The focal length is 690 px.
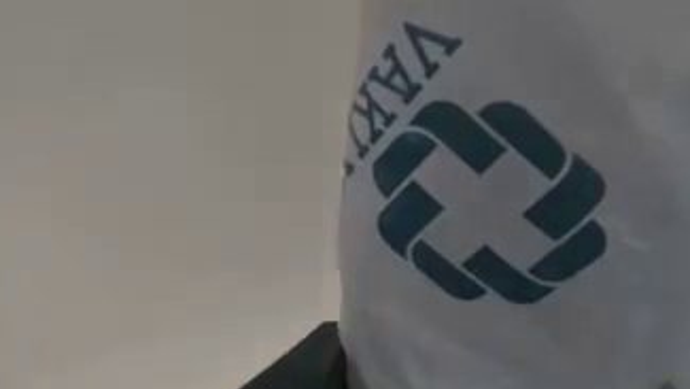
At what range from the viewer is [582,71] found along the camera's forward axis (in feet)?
0.210

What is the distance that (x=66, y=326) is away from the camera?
22.0 cm

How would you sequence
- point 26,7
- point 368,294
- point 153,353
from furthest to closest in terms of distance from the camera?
point 153,353, point 26,7, point 368,294

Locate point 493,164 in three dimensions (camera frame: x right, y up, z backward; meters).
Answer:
(0.015, 0.003, -0.070)

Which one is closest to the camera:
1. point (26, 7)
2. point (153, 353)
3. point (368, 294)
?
point (368, 294)

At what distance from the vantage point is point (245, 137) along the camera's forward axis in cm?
21.6

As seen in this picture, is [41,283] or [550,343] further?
[41,283]

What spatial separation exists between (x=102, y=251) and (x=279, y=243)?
57 millimetres

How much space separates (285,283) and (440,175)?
0.181 m

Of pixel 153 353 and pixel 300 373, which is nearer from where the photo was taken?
pixel 300 373

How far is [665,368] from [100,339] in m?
0.196

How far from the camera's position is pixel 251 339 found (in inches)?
9.95

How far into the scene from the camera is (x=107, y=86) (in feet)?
0.637

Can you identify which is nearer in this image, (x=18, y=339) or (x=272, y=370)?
(x=272, y=370)

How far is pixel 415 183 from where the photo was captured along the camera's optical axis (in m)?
0.074

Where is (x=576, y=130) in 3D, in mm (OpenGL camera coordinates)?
(22, 6, -66)

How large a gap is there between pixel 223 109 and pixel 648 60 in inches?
6.38

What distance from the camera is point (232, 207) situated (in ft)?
0.740

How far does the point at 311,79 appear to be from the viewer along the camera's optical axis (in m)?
0.217

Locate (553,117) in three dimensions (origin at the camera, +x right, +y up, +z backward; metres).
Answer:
(0.020, 0.007, -0.067)

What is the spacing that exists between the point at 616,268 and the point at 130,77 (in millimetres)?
159

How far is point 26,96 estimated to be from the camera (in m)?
0.188
